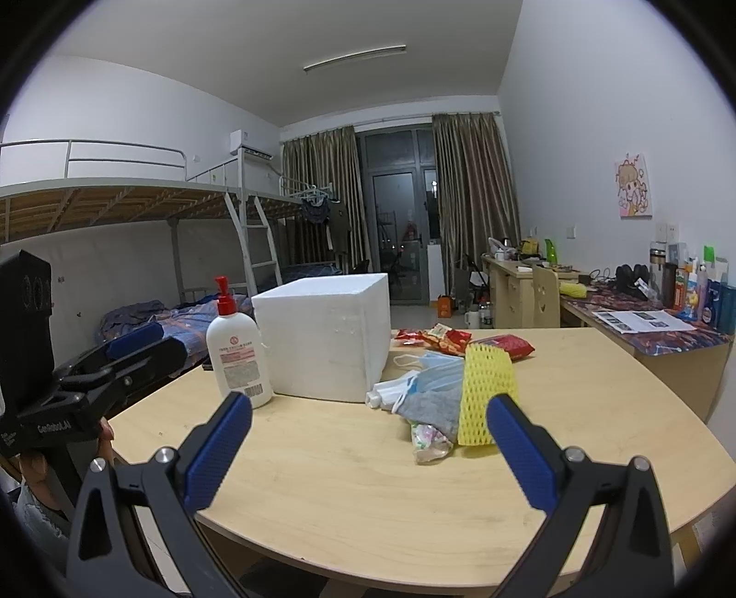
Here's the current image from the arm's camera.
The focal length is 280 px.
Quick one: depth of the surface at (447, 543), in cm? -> 16.2 centimetres
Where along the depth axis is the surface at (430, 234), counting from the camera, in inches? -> 150.1 inches
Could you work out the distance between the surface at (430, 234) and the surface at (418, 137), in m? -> 1.477 metres
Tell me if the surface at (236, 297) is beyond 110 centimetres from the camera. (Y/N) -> Y
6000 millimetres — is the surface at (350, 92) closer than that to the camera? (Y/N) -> Y
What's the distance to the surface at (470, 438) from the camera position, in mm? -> 258 millimetres
